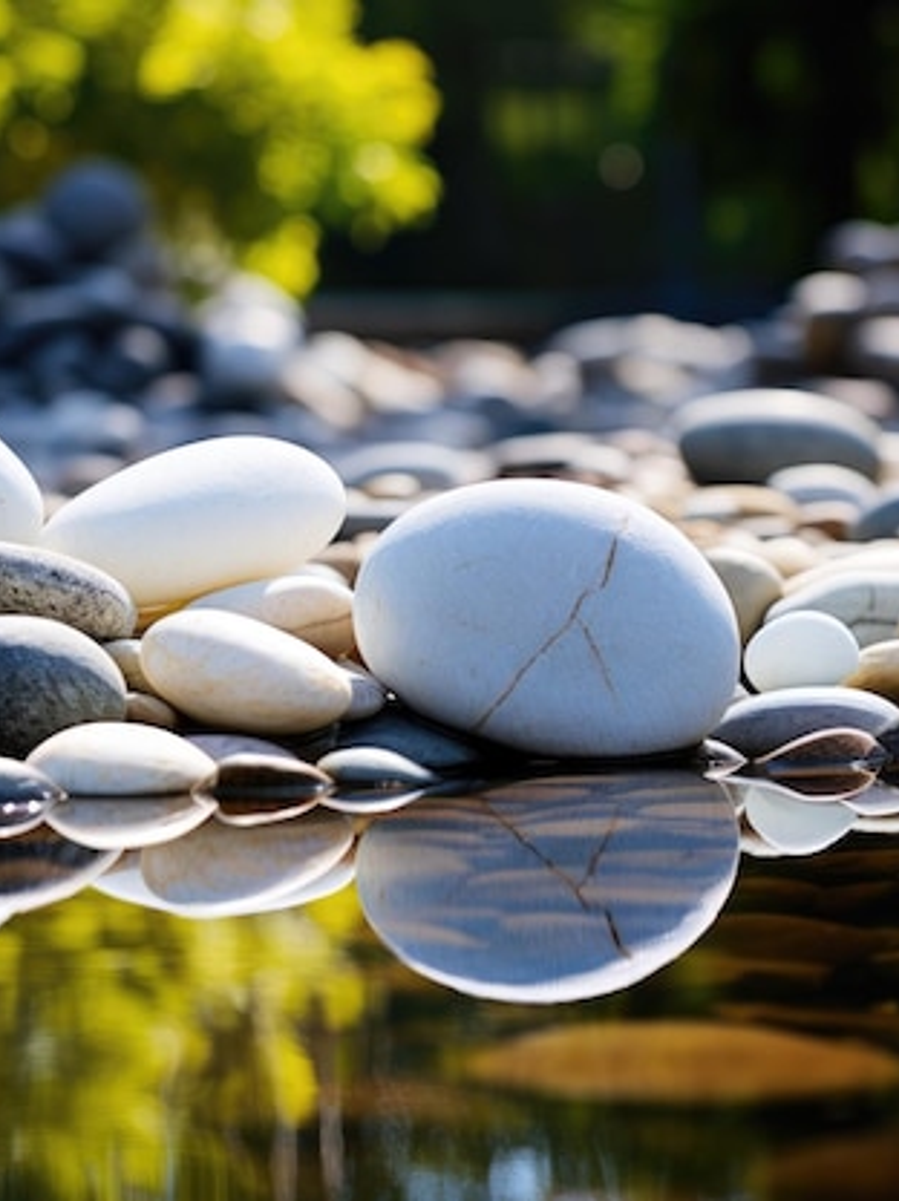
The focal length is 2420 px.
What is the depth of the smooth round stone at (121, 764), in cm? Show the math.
Edges: (26, 763), (215, 763)
Real span ≈ 26.1 cm
Span in the image = 215 - 26 = 189 px
Distance from the camera = focal length × real span / span in the image = 2420 × 26.1 / 189 = 334.2 cm
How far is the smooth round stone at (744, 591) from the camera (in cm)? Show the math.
Edges: (713, 547), (752, 635)
Real span ≈ 17.2 cm
Span in the image = √((752 - 713)² + (635 - 547)²) = 96 px
Distance from the camera = focal length × real span / span in the image = 2420 × 17.2 / 96 = 433.6 cm
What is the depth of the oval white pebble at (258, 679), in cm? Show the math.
Edges: (140, 641), (349, 705)
Real span ≈ 32.0 cm
Span in the image = √((349 - 140)² + (705 - 641)²) = 219 px
Distance from the camera = focal length × real span / span in the image = 2420 × 32.0 / 219 = 353.6 cm
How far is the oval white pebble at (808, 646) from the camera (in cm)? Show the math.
Edges: (742, 659), (859, 649)
Real span ≈ 19.2 cm
Span in the image = √((859 - 742)² + (659 - 649)²) = 117 px
Distance from the camera = focal length × real span / span in the image = 2420 × 19.2 / 117 = 397.1 cm
